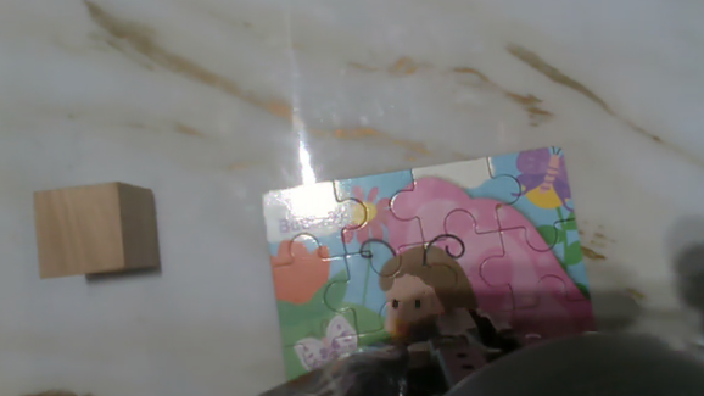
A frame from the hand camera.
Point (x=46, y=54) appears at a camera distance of 24.1 centimeters.
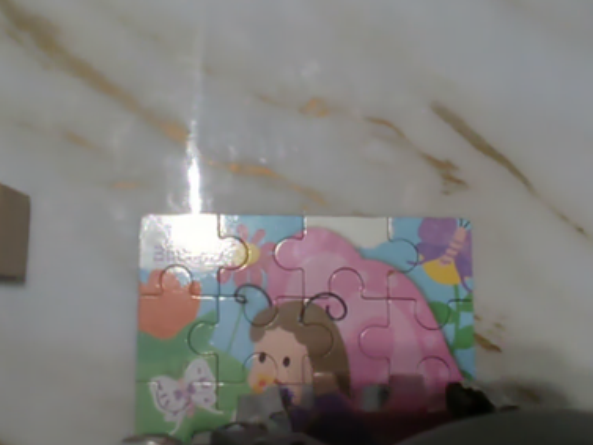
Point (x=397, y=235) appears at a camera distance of 26.1 centimeters.
